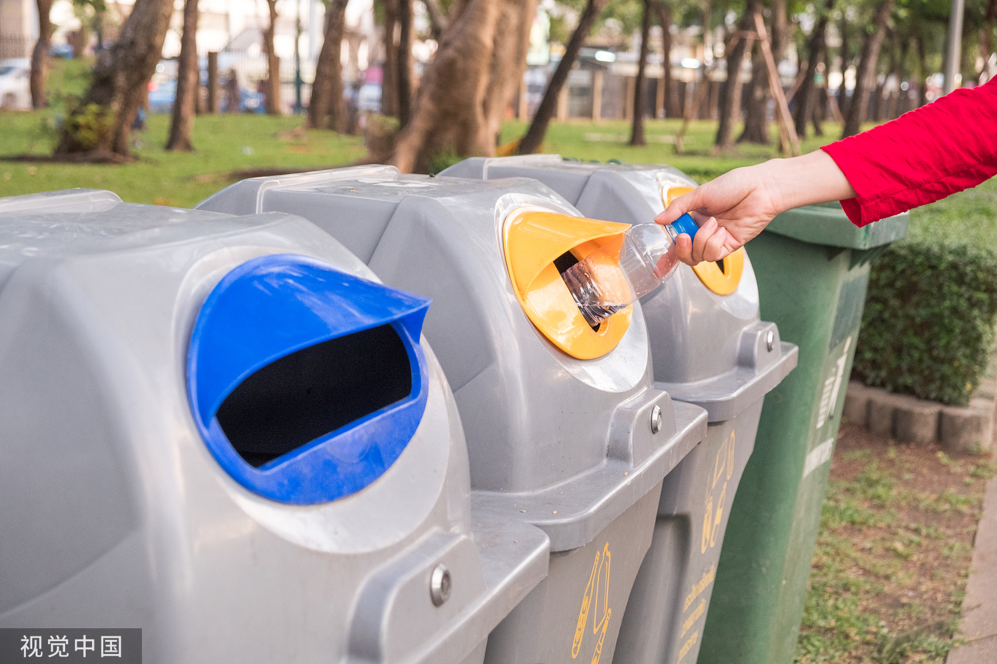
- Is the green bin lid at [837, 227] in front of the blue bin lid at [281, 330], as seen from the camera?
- no
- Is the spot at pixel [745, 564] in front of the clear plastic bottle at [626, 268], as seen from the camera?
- no
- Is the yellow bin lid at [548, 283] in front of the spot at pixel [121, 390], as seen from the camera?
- no
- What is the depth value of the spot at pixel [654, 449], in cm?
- about 219.2 cm
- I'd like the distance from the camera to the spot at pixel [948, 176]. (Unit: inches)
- about 89.0 in
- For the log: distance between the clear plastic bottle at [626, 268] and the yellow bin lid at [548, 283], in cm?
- about 39.6 cm
